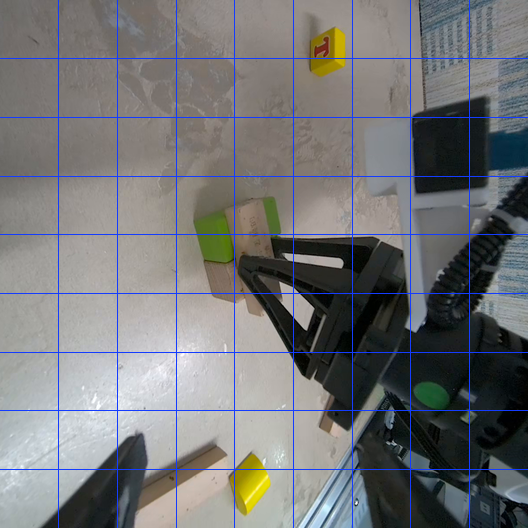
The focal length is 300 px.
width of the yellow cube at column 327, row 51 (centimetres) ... 3.5
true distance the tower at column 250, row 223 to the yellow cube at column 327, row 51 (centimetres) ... 20.4
